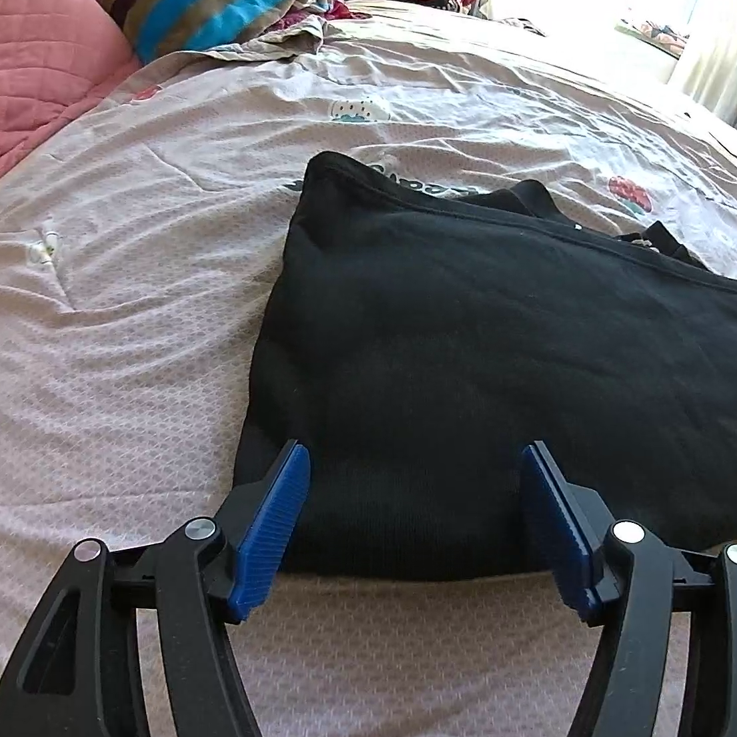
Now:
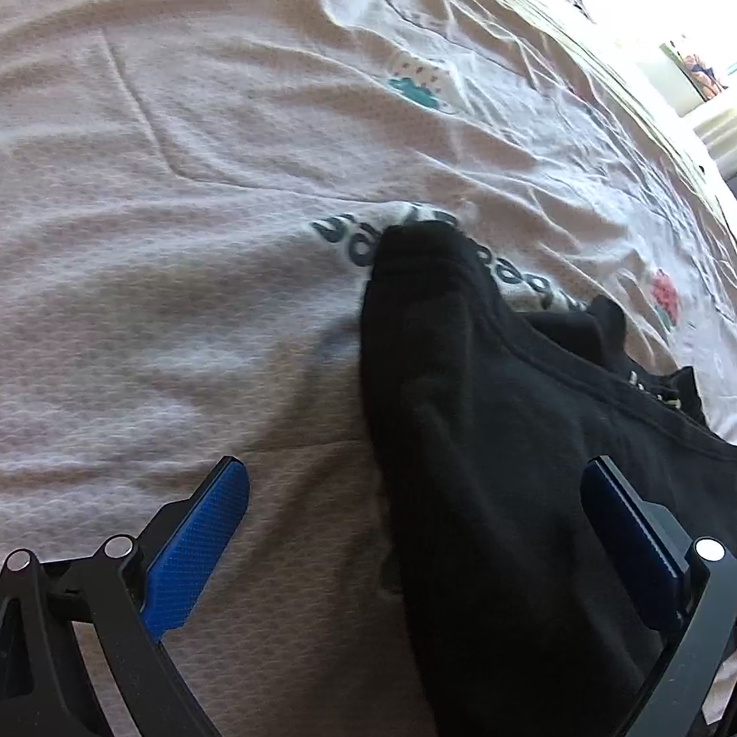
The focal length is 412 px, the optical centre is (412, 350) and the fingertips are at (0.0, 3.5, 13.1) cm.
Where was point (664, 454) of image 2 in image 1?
[644, 278]
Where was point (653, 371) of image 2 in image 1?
[617, 233]
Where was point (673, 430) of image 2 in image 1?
[647, 260]
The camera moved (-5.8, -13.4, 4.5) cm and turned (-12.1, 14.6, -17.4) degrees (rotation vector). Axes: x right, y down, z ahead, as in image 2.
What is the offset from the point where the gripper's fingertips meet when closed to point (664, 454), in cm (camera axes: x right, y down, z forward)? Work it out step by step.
Match in image 1: (644, 278)
Lens distortion: too large to triangulate
Depth: about 22.2 cm
Right of the camera: about 16.2 cm
Down from the camera: about 6.6 cm
Offset = (right, down, depth) - fingertips = (16.2, 6.6, 22.2) - (0.0, 3.5, 13.1) = (16.2, 3.1, 9.1) cm
Between the fingers? no
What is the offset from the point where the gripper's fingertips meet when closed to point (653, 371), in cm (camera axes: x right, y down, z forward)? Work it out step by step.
Match in image 1: (617, 233)
Lens distortion: large, but it has little effect on this depth
Corrected for the turn = (617, 233) rotated by (12.1, -14.6, 17.4) degrees = (545, 201)
Parallax in y = 201 - 371 = -170 px
Pixels from centre = 201 - 350 = -149 px
Depth = (focal length * move down - pixels from centre * move ahead) / parallax = (412 * (-13.4) - (-149) * 4.5) / (-170) = (-5520.8 - (-670.5)) / (-170) = -4850.3 / (-170) = 28.5 cm
Right of the camera: about 19.1 cm
Down from the camera: about 1.6 cm
Offset = (right, down, depth) - fingertips = (19.1, 1.6, 28.5) - (0.0, 3.5, 13.1) = (19.1, -1.9, 15.4) cm
Between the fingers? no
